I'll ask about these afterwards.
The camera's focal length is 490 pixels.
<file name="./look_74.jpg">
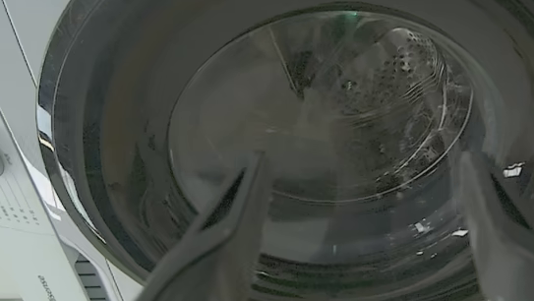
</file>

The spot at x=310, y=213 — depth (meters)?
Approximately 0.536m
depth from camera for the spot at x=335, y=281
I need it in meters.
Approximately 0.541m
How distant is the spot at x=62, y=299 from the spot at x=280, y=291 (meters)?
Approximately 0.262m
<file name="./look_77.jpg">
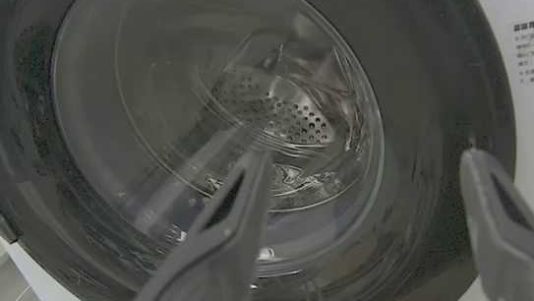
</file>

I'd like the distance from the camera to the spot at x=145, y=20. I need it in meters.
Approximately 0.442m
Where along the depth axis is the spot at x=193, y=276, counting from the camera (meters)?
Approximately 0.089m
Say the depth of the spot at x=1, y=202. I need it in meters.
Approximately 0.512m
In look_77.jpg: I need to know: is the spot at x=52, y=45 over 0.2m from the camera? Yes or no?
Yes
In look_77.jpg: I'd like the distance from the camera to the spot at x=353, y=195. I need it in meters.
Approximately 0.438m
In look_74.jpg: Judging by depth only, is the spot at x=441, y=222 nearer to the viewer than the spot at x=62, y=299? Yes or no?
Yes
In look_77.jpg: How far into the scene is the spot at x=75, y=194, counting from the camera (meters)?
Approximately 0.511m
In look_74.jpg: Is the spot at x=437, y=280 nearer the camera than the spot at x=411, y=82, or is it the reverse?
The spot at x=411, y=82
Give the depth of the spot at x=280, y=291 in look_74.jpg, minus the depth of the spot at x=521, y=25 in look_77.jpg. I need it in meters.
0.227m
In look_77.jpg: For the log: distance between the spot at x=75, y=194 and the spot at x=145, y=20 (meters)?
Approximately 0.187m
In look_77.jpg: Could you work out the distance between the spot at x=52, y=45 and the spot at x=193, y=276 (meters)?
Approximately 0.415m
